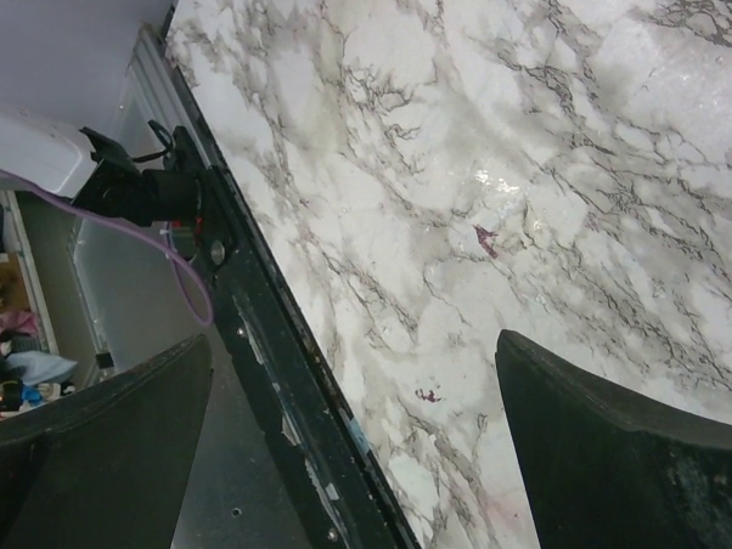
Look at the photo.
Find out if the spot at pixel (373,231) is farther than 50 centimetres from the camera
True or false? -> False.
What is the distance between the camera and the spot at pixel (157,131) (centimetres)? -> 62.0 centimetres.
What's the range from the camera to the spot at pixel (665,190) (centimetres)? -> 25.4 centimetres.
How far into the scene is the spot at pixel (611,205), counting from the camera (centimetres)? -> 27.4 centimetres.
So how far away from us is the spot at pixel (262,510) in this picture (centimetres)? -> 56.3 centimetres.
